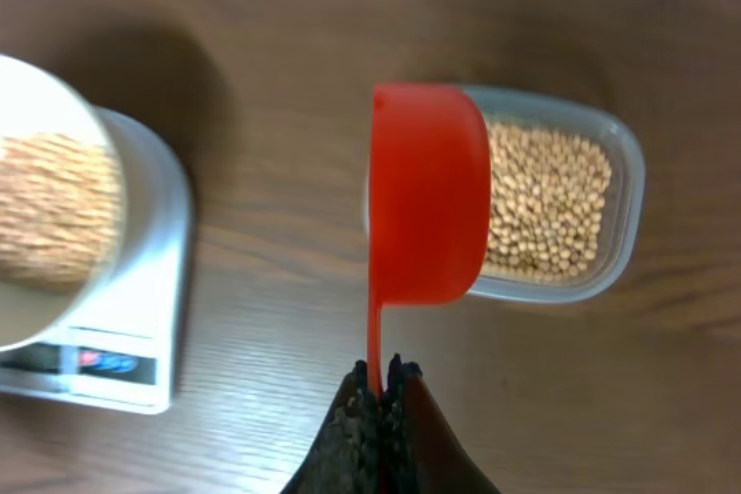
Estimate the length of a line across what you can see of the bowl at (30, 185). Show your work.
Physical span ≈ 15.5 cm
Opposite edges: (30, 65), (30, 341)
Span in the image = 341 - 65 = 276 px
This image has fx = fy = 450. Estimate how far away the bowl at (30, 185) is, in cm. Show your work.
Distance = focal length · physical span / span in the image = 450 · 15.5 / 276 = 25.3 cm
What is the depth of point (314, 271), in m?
0.344
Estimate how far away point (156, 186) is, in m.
0.307
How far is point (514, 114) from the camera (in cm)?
27.3
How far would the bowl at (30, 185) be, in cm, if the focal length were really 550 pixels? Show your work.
Distance = focal length · physical span / span in the image = 550 · 15.5 / 276 = 30.9 cm
